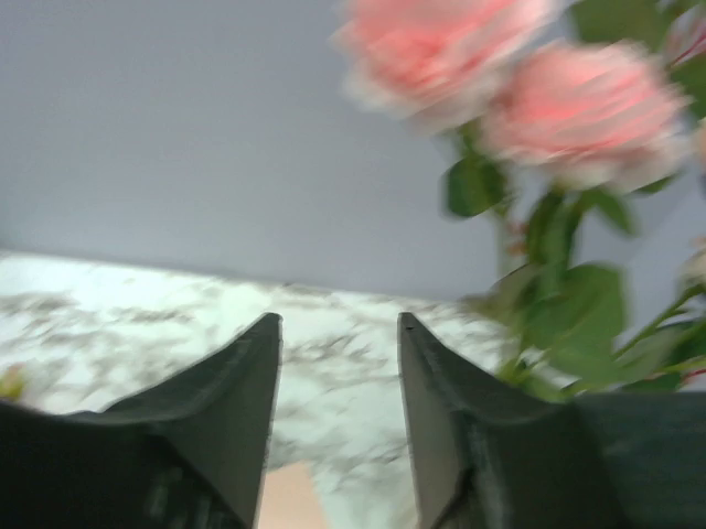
What distance is the spot at pixel (x=493, y=265) from the camera at? Report lengths in millimetres. Digits only.
Answer: 596
What's the distance from my viewpoint to the spot at pixel (x=375, y=118)? Report lengths in millimetres. Digits only.
Answer: 444
Let me know the depth of the spot at pixel (x=259, y=89). Report lengths in millimetres. Digits only.
Answer: 423
What distance separates the spot at pixel (x=298, y=208) from the camera? Report lengths in millimetres. Digits only.
Answer: 530
Along the viewing direction, how far away is the spot at pixel (x=429, y=265)? Report lengths in millimetres. Digits only.
Answer: 597
